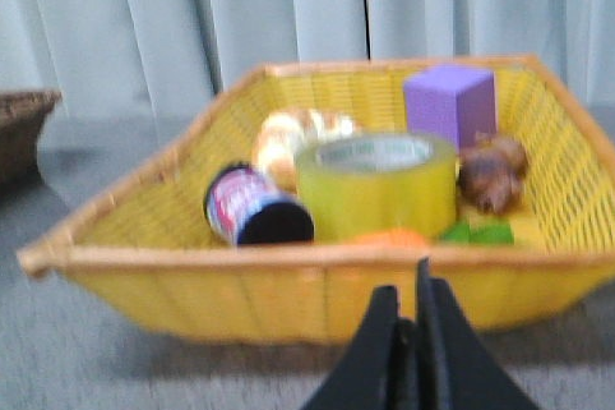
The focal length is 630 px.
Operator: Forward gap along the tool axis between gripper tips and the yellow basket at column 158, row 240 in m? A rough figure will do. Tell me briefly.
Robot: Approximately 0.23 m.
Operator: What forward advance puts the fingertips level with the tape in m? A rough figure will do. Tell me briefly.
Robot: 0.26 m forward.
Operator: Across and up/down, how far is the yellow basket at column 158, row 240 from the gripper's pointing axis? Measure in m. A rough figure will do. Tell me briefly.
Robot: Move the gripper 0.15 m left and 0.10 m down.
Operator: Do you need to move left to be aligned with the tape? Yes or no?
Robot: Yes.
